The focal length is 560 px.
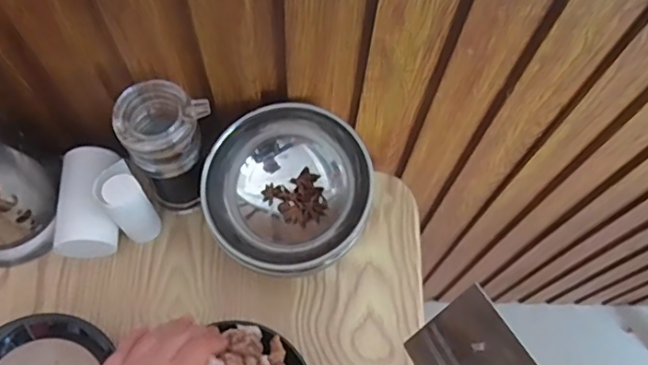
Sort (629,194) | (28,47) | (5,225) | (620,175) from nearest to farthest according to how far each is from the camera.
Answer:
1. (28,47)
2. (5,225)
3. (620,175)
4. (629,194)

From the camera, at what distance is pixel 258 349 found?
44.2cm

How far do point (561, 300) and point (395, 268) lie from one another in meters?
0.909

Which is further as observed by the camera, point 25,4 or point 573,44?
point 573,44

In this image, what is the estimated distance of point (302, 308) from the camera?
1.658 ft

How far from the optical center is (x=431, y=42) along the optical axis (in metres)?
0.426

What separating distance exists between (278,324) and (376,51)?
0.836 feet

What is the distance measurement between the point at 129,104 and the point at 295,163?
0.532 ft

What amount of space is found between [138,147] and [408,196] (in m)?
0.268

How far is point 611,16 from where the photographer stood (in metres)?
0.387

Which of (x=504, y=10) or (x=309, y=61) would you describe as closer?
(x=504, y=10)

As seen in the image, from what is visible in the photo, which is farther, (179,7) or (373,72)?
(373,72)

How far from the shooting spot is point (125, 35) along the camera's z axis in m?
0.404

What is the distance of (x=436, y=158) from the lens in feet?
1.924

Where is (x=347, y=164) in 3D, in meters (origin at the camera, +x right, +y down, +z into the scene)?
(0.020, -0.015, 0.473)

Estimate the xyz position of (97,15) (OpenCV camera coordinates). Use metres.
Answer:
(-0.158, -0.116, 0.387)

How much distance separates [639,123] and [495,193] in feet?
0.662

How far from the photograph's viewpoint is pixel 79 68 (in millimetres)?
441

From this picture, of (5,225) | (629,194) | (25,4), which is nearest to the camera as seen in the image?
(25,4)

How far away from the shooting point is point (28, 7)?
37.6 cm

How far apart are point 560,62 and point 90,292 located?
1.463 ft

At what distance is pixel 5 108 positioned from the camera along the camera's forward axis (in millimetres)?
486

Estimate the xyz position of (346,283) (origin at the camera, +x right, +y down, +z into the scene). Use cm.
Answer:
(2.1, 9.4, 51.9)
